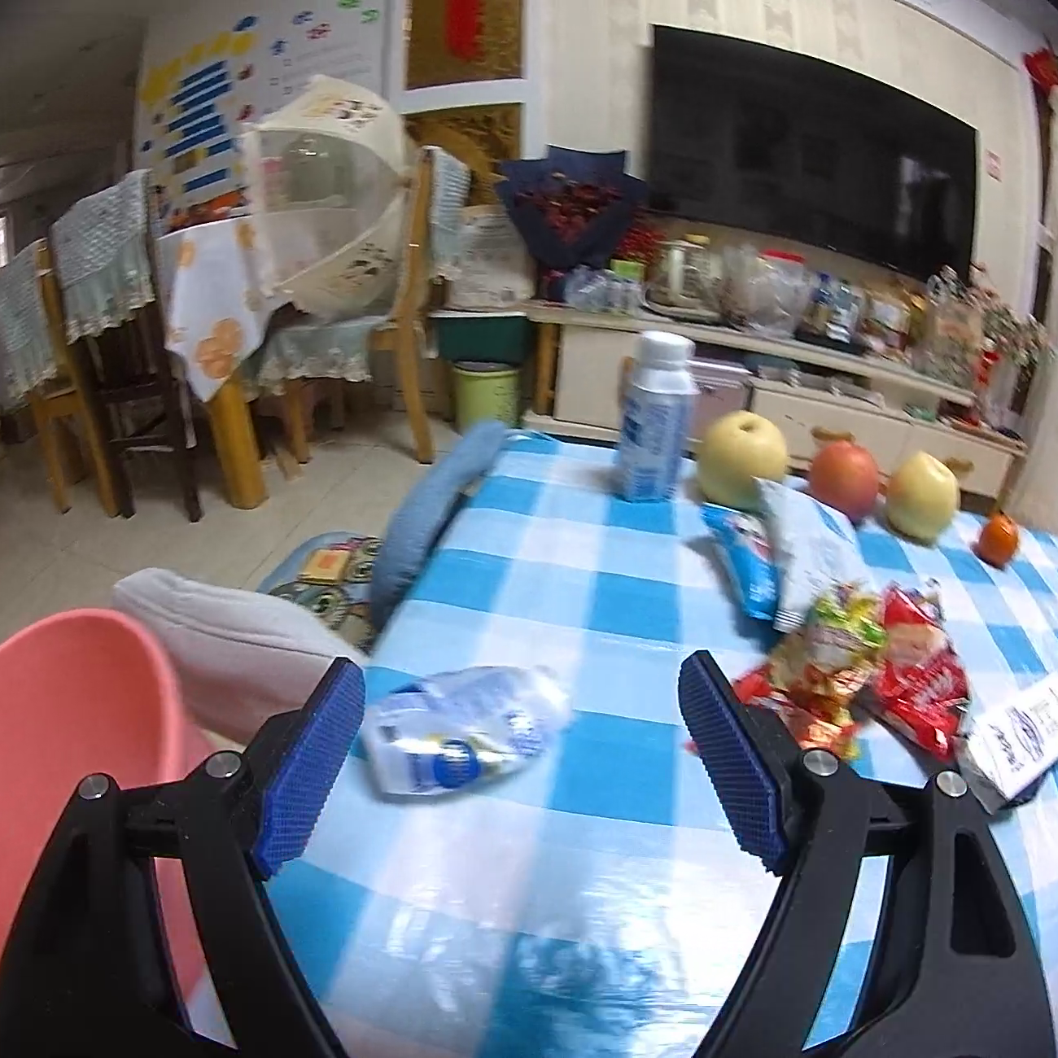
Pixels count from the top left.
Of the two upright gridlines in a rule-of-thirds overlay, which one, right or left, is closer to the red apple? right
If something were placed exactly halfway between the crushed plastic bottle located at [460, 728] and the red apple, would it appear to the left of the crushed plastic bottle located at [460, 728]? no
Calling sorted(objects, key=lambda o: o.y) on pixel coordinates with y pointing down, which is first, the upright white bottle located at [653, 415] or the crushed plastic bottle located at [460, 728]? the upright white bottle
Discarding the one that sits lower in the picture, which of the red apple or the crushed plastic bottle located at [460, 728] is kept? the red apple
From the camera's view, to catch the crushed plastic bottle located at [460, 728] before it topples sideways into the upright white bottle located at [653, 415], put the support on its right or left side? right
